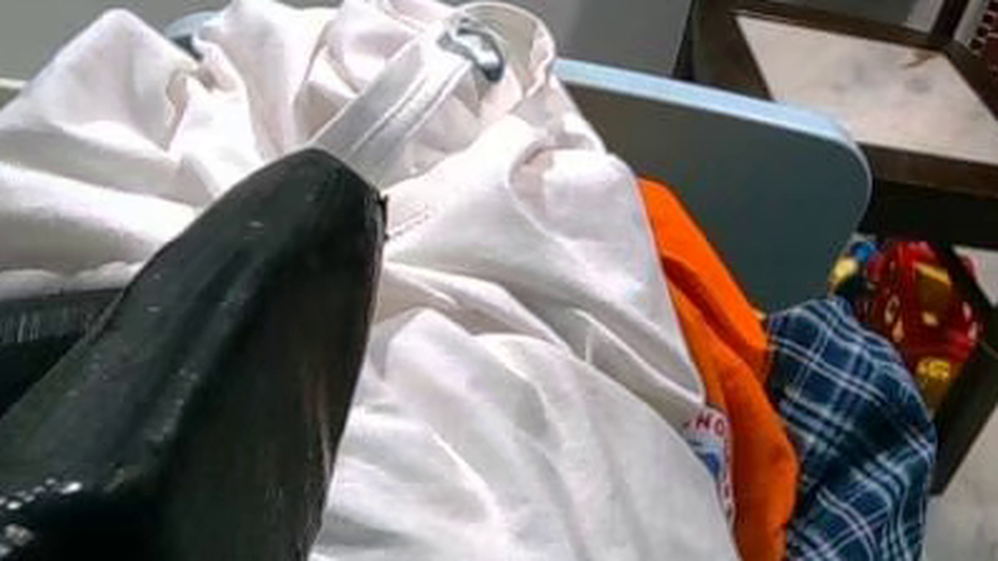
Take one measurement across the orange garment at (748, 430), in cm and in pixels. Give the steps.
Real size ≈ 14.6 cm
Edge pixels: (691, 217), (783, 560)
Size in the image = √((783 - 691)² + (560 - 217)²) = 355 px
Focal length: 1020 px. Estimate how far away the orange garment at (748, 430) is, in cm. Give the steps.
Depth = focal length × real size / size in the image = 1020 × 14.6 / 355 = 41.9 cm
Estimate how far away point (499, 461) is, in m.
0.242
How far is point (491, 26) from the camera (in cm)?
38.2
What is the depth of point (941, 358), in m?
1.214
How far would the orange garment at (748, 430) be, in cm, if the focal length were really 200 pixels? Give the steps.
Depth = focal length × real size / size in the image = 200 × 14.6 / 355 = 8.2 cm
